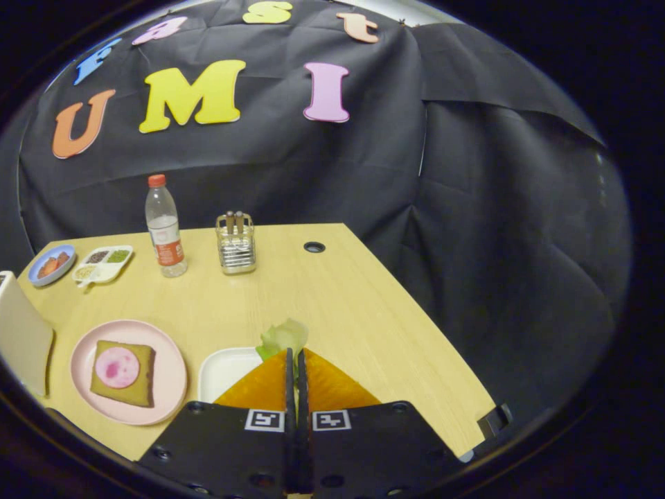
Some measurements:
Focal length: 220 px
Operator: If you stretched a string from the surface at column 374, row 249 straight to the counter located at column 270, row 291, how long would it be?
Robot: 65 centimetres
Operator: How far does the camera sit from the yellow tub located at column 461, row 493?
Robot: I can't spot any yellow tub.
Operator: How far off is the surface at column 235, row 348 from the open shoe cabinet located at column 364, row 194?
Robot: I'd need a view that shows the open shoe cabinet, and this one doesn't.
